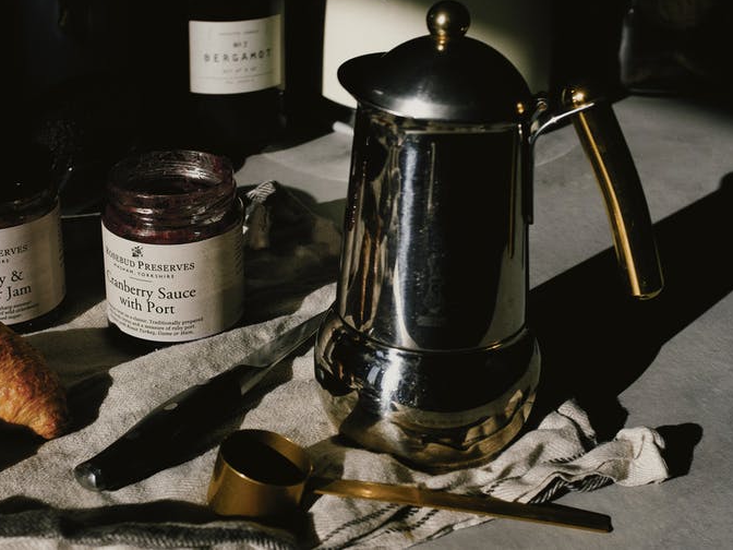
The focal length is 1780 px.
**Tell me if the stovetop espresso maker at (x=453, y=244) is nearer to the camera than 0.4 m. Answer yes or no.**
no

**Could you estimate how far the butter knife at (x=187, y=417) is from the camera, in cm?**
The camera is 83 cm from the butter knife at (x=187, y=417).

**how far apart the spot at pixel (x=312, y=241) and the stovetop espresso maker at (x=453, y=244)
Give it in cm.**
My estimate is 23 cm.

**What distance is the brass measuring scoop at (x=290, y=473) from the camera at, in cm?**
Depth: 79 cm.

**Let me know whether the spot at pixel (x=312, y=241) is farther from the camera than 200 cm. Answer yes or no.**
no

